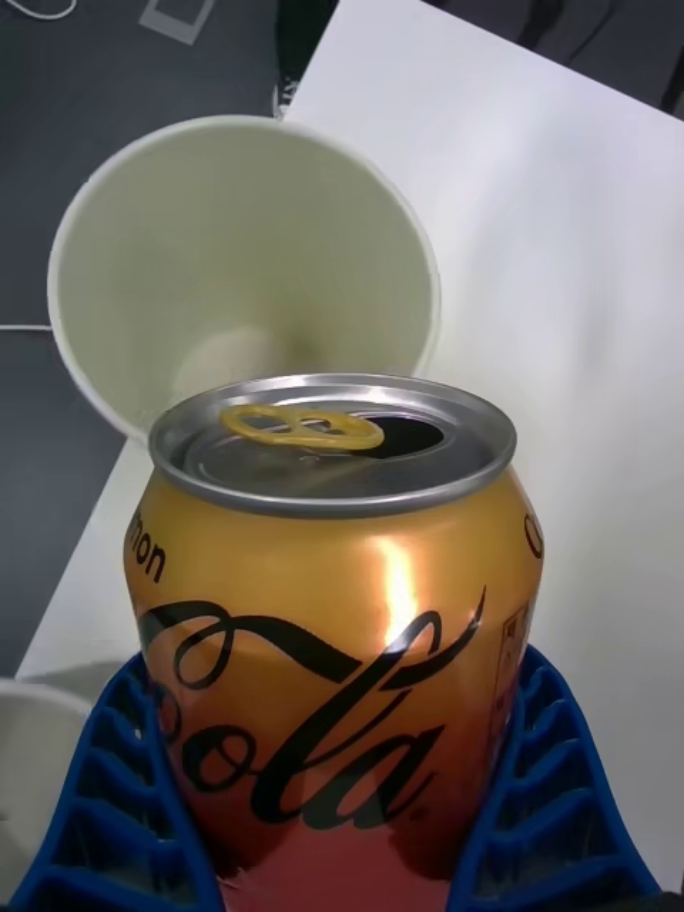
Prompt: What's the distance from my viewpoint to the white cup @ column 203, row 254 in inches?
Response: Roughly 16.0 in from the viewpoint.

